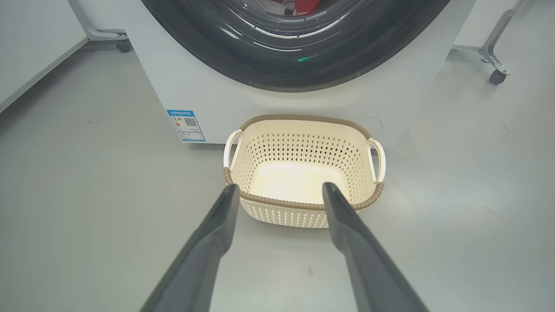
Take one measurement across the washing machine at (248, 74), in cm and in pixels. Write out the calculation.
Actual span ≈ 57.3 cm
Opposite edges: (146, 74), (435, 74)
Span in the image = 435 - 146 = 289 px
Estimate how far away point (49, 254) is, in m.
0.43
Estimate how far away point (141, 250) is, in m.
0.44
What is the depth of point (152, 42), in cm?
37.7
